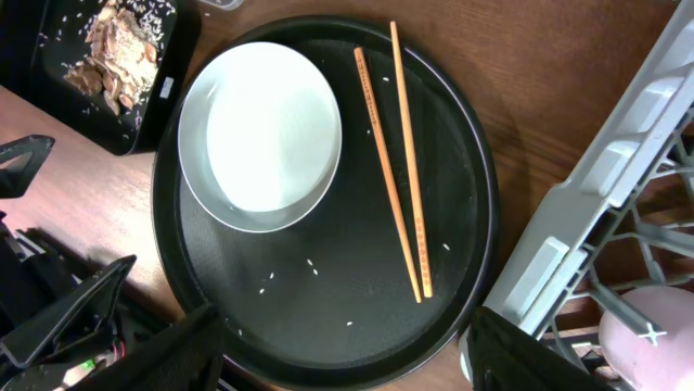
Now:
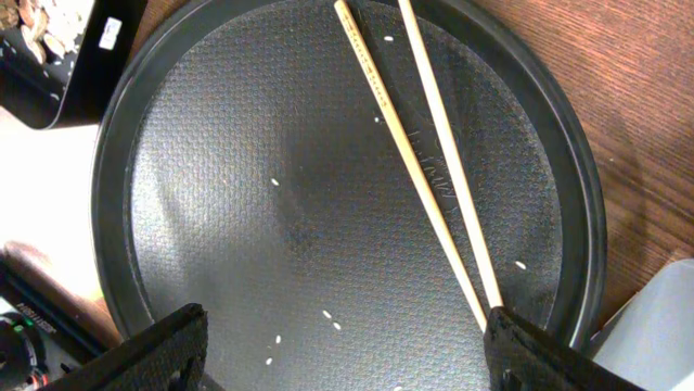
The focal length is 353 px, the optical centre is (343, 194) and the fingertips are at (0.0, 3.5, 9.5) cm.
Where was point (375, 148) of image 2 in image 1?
[365, 152]
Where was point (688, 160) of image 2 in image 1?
[547, 123]
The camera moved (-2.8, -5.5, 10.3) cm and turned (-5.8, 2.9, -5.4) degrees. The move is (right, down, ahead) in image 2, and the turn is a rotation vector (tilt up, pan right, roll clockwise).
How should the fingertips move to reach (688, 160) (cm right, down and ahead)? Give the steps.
In image 1: (547, 123)
Lens distortion: small
Without the rotation = (547, 123) rotated by (5.8, -2.9, 5.4) degrees = (535, 106)
Parallax in x = 535 - 688 = -153 px
Pixels from centre = 535 - 343 = 192 px
Depth = (focal length · move right - pixels from centre · move ahead) / parallax = (353 · (-2.8) - 192 · 10.3) / (-153) = (-988.4 - 1977.6) / (-153) = -2966 / (-153) = 19.4 cm
Right of the camera = (x - centre x) · depth / focal length = (688 - 343) · 19.4 / 353 = 19.0 cm
Down from the camera = (y - centre y) · depth / focal length = (160 - 194) · 19.4 / 353 = -1.9 cm
From the fingertips = (right, down, depth) - fingertips = (19.0, -1.9, 19.4) - (0.0, 3.5, 9.5) = (19.0, -5.4, 9.9) cm
Is that point where the fingertips would close? no
